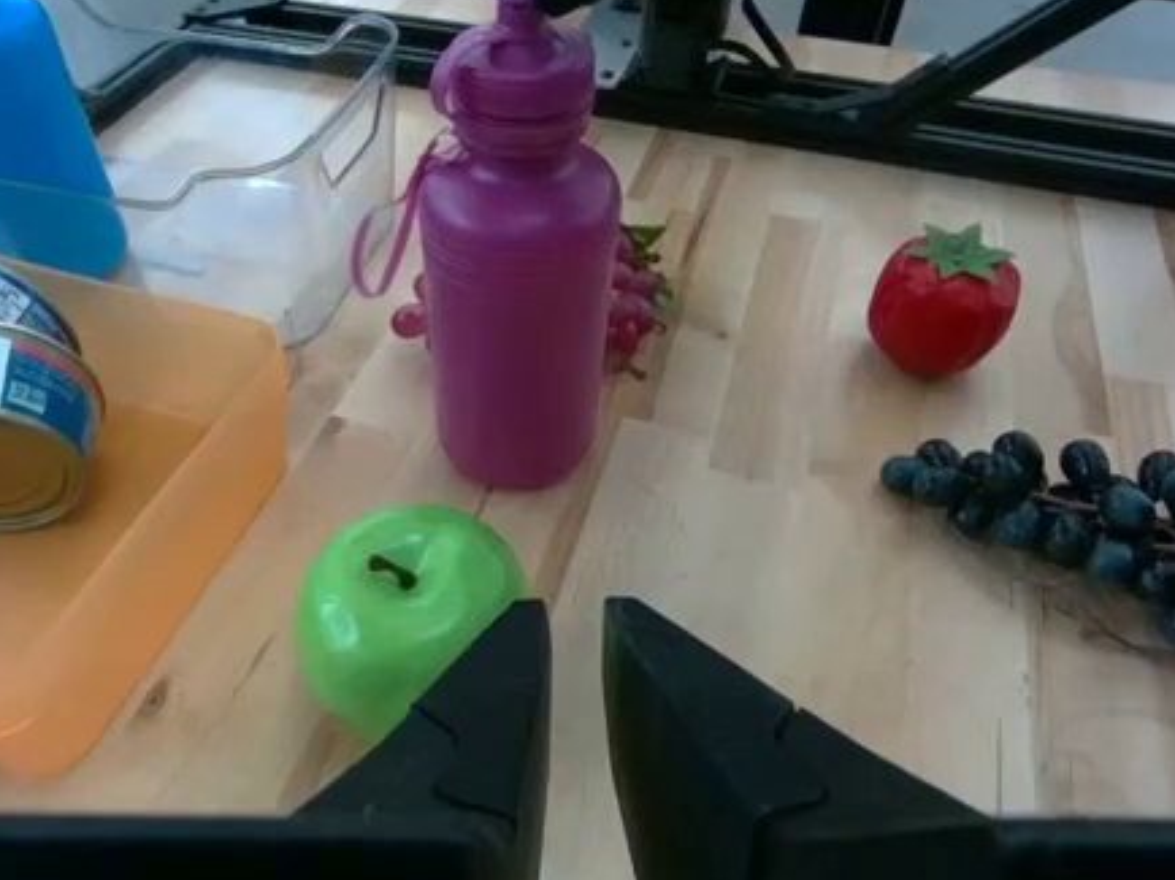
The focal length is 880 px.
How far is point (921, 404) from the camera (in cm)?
42.7
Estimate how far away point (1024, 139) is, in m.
0.582
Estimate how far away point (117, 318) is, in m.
0.387
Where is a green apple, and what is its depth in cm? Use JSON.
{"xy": [418, 572], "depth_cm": 28.0}
